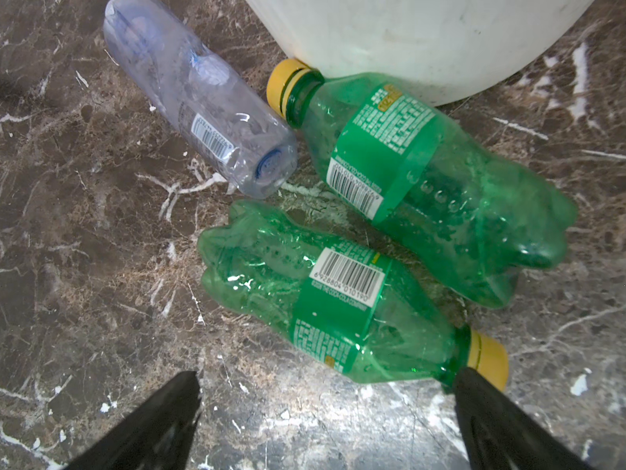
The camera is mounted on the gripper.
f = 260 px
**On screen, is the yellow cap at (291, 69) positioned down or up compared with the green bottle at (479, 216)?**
up

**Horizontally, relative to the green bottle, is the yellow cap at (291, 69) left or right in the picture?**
left

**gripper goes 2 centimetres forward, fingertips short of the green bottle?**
yes

